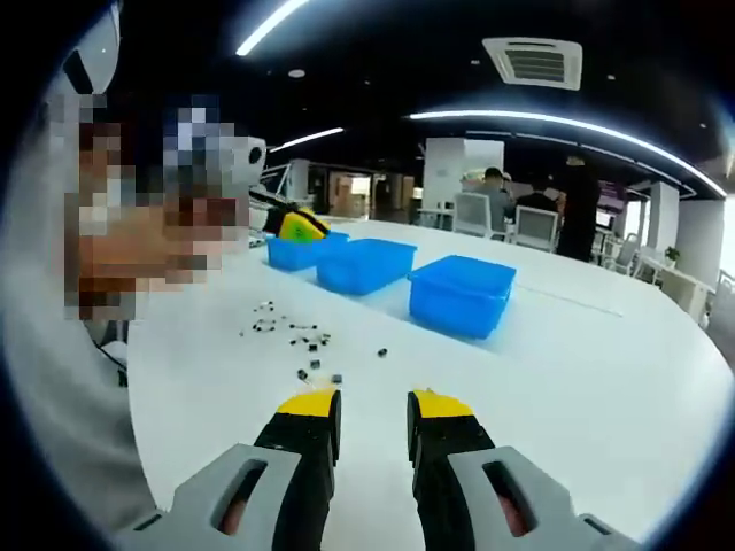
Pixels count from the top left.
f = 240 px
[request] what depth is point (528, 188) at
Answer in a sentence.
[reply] Point (528, 188) appears at a camera distance of 375.5 centimetres.
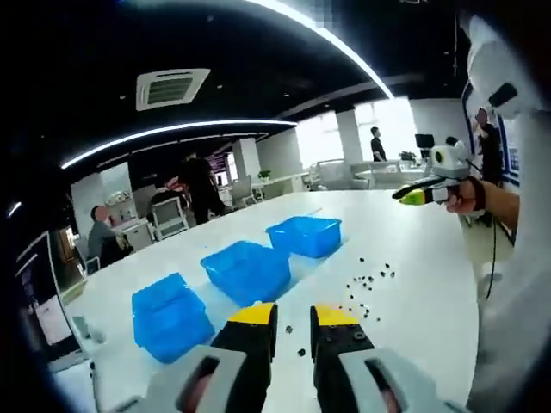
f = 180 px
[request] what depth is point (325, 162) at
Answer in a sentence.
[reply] Point (325, 162) appears at a camera distance of 228.7 centimetres.
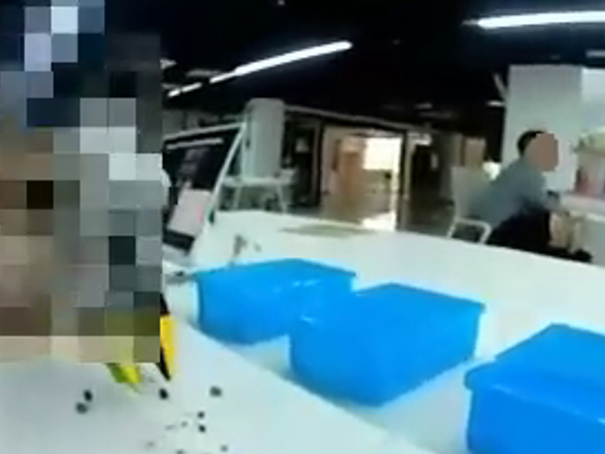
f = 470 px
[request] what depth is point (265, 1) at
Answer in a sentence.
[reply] Point (265, 1) appears at a camera distance of 403.4 centimetres.
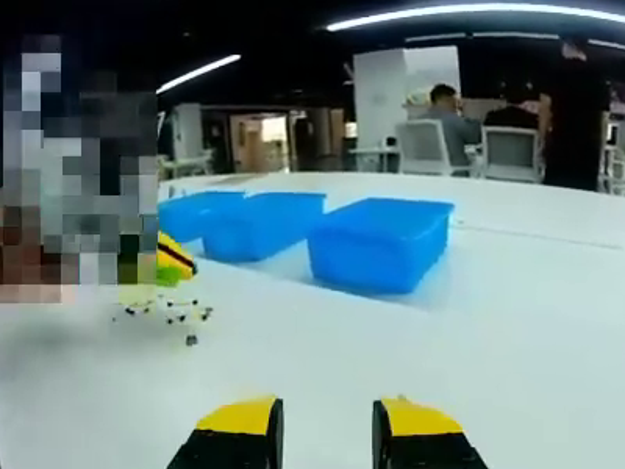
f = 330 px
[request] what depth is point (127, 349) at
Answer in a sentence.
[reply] Point (127, 349) appears at a camera distance of 22.2 centimetres.
